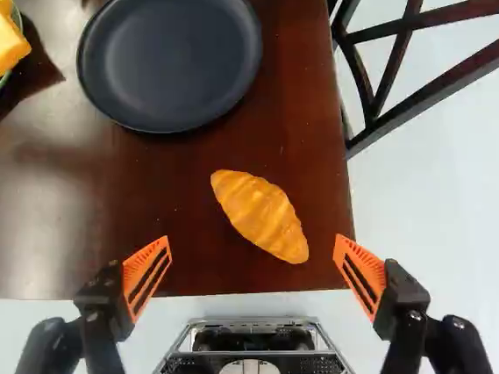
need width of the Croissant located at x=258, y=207 6.4 centimeters, roughly.
